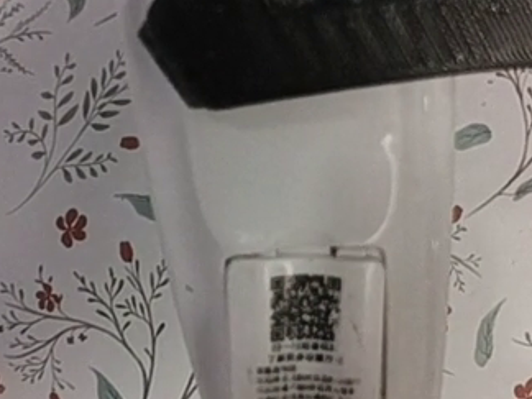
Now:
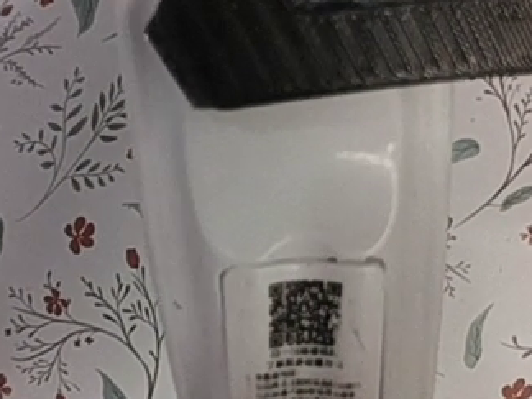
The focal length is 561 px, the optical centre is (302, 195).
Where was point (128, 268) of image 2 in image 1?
[122, 262]
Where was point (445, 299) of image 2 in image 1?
[454, 294]
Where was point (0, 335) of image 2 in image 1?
out of view
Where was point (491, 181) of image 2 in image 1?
[504, 169]
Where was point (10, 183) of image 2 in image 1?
[1, 174]
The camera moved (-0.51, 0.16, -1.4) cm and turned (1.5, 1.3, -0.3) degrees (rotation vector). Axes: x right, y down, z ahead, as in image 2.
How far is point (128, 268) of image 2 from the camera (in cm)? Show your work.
Same point in image 1: (122, 262)
Lens distortion: too large to triangulate
Estimated depth ≈ 25.5 cm
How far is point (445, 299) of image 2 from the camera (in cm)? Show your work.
Same point in image 1: (454, 294)
Lens distortion: small
With the camera's turn undone = (454, 294) rotated by (-1.5, -1.3, 0.3) degrees = (441, 309)
Shift in y = 309 − 299 = 10 px
Pixels from centre = 309 − 195 = 114 px
Depth = (focal length × move down − pixels from centre × move ahead) / shift = (561 × 0.16 − 114 × (-1.4)) / 10 = (89.76 − (-159.6)) / 10 = 249.36 / 10 = 24.9 cm
